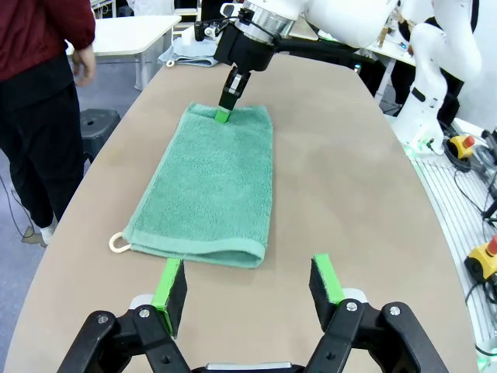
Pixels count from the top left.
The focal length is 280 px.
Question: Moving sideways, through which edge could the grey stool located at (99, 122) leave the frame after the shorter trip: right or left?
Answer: left

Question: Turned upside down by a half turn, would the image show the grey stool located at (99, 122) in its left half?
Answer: no

